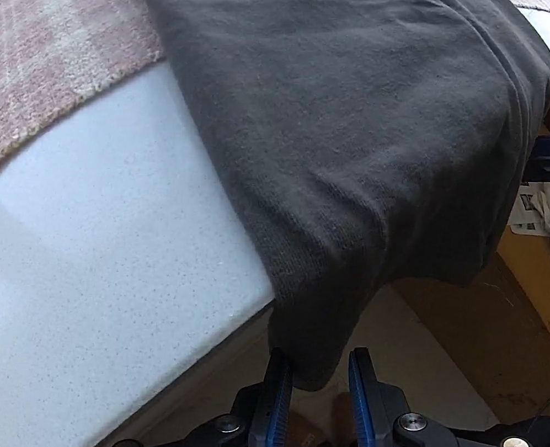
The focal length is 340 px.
How much distance separates the camera from the surface at (x=115, y=301)?
(A) 2.8 in
(B) 6.0 in
Answer:
(A) 2.8 in
What's the length of the vector from the surface at (x=177, y=181) to the surface at (x=373, y=175)?
(A) 1.2 in
(B) 0.7 in
(C) 2.0 in
Answer:
(C) 2.0 in
So how far away from us is the surface at (x=177, y=181) in this picture?
(A) 3.4 in
(B) 5.8 in
Answer:
(A) 3.4 in
Does the gap between the lens and the surface at (x=448, y=438) exceed 4 in?
(A) Yes
(B) No
Answer:
(B) No
Is the surface at (x=389, y=64) less than 9 in from the camera?
(A) No
(B) Yes
Answer:
(B) Yes
Could you estimate how far the surface at (x=372, y=163) is from the camera?
(A) 1.9 in
(B) 3.5 in
Answer:
(B) 3.5 in
